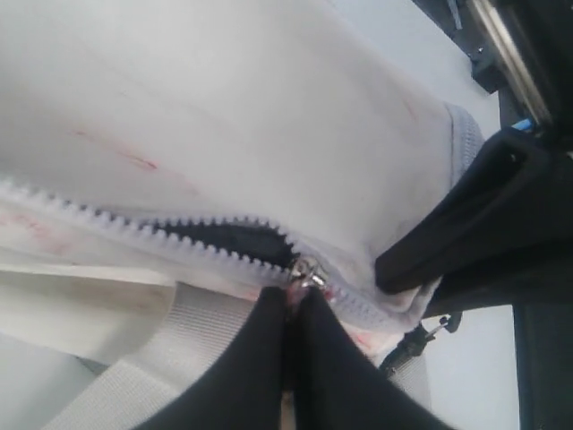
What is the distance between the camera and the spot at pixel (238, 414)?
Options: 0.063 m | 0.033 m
0.063 m
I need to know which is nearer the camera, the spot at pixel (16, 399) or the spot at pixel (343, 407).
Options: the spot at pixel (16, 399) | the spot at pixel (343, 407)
the spot at pixel (343, 407)
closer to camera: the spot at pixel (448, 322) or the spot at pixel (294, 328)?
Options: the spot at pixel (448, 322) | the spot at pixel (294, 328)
the spot at pixel (294, 328)
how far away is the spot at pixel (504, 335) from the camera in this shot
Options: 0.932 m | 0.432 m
0.432 m
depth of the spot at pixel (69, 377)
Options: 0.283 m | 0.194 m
0.194 m
